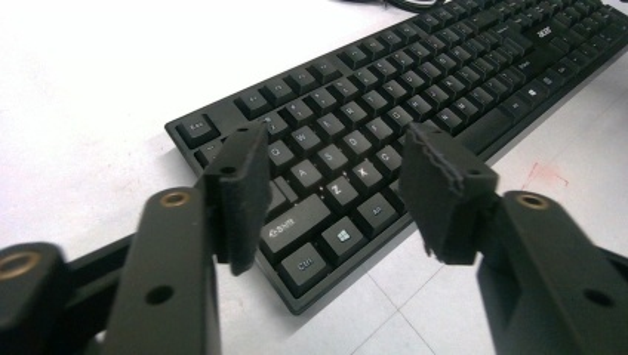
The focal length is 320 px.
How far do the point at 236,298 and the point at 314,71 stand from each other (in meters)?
0.149

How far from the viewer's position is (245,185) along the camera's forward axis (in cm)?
8.2

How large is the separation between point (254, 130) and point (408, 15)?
0.272 meters

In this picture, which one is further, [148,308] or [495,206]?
[495,206]

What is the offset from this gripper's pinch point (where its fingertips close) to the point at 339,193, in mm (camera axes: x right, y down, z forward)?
(9, 13, 63)

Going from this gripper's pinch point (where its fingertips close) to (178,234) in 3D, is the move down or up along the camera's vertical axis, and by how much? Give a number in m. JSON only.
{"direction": "down", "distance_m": 0.016}

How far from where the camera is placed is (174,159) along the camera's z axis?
0.192 metres

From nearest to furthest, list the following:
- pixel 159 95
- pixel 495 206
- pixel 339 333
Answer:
pixel 495 206 → pixel 339 333 → pixel 159 95

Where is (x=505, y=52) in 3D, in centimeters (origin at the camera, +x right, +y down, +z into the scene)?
(15.3, -10.0, 25.5)

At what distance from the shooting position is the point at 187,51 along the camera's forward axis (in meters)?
0.244

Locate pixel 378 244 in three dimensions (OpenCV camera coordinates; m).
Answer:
(0.033, 0.034, 0.163)

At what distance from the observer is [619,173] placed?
229 mm

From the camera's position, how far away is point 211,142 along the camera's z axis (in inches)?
7.03

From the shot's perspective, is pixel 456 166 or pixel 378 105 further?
pixel 378 105

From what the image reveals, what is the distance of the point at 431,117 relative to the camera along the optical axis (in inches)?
8.44

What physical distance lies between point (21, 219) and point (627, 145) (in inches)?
15.79

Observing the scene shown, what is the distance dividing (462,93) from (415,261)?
0.420 ft

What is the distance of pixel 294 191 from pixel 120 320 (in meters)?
0.126

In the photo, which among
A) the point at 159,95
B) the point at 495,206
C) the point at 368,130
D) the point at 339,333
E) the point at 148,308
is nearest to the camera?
the point at 148,308

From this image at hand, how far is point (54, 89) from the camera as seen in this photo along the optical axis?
210 millimetres

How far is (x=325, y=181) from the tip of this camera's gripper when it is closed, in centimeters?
7.0

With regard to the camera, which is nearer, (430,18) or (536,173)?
(536,173)

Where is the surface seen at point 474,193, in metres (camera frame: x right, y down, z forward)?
(0.040, 0.004, 0.079)

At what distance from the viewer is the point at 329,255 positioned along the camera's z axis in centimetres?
15.7

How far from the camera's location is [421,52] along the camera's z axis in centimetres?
24.0

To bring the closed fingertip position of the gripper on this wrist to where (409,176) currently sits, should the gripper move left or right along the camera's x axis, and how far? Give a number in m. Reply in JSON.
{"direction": "right", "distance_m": 0.027}

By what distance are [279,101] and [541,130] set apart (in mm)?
200
